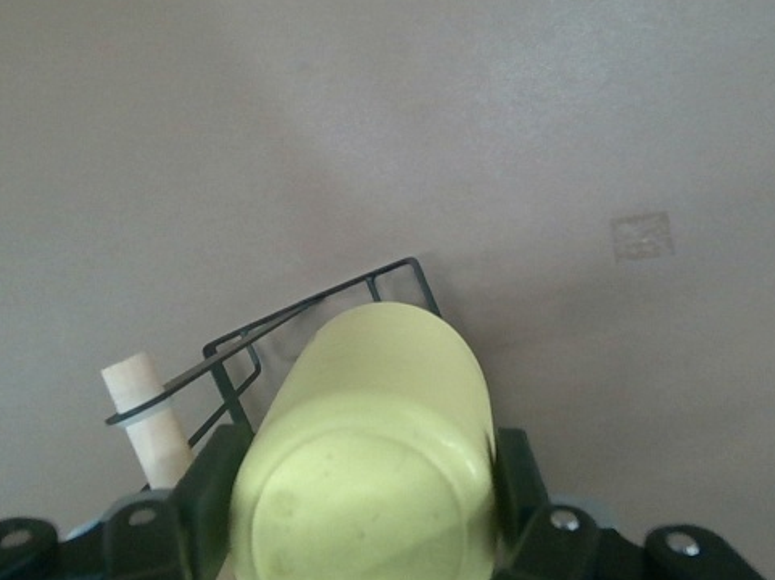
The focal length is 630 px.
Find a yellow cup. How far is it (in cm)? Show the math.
Position in the image: (364, 516)
Edge pixels: (245, 458), (492, 458)
Size in pixels = 492 - 245 = 247 px
Real size: about 5.4 cm
Depth = focal length * real size / size in pixels = 630 * 5.4 / 247 = 13.8 cm
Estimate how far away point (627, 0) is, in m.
0.315
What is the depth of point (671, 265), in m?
0.321
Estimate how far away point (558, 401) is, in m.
0.333
